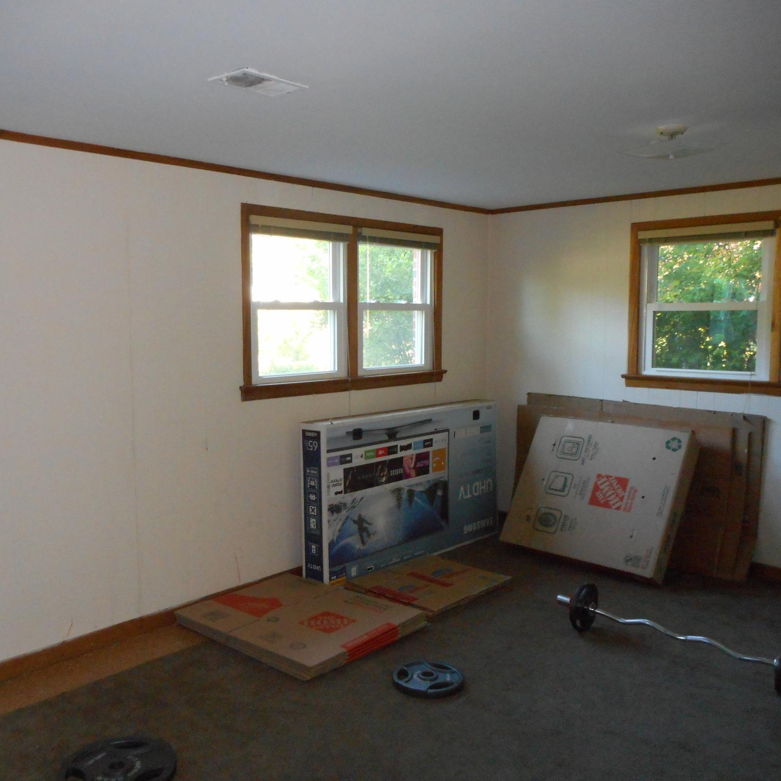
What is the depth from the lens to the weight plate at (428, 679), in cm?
313.5
